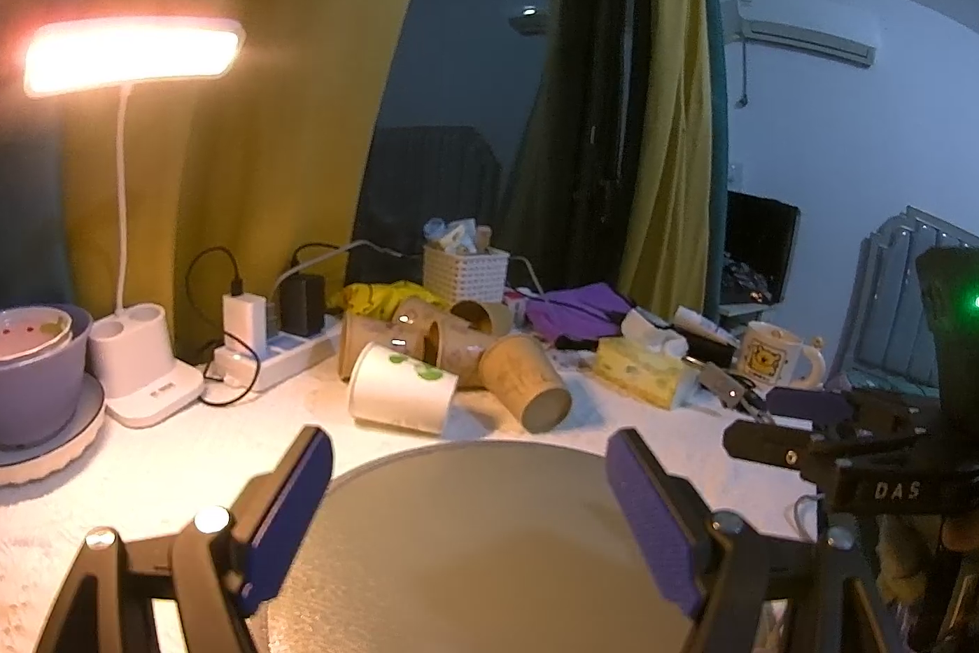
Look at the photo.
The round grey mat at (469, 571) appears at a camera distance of 0.218 meters.
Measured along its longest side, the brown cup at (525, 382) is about 0.099 meters.
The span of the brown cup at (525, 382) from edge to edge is 0.060 meters.
